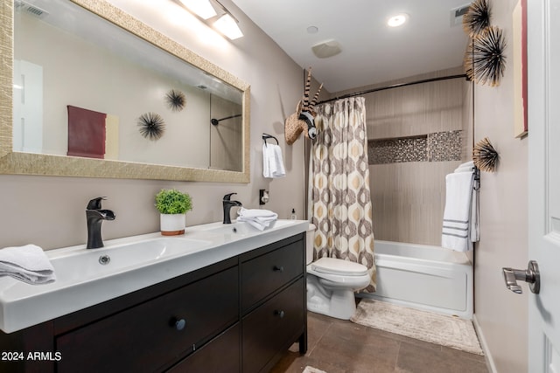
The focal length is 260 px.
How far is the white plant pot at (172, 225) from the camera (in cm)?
128.6
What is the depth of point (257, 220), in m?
1.520
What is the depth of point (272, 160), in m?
2.115
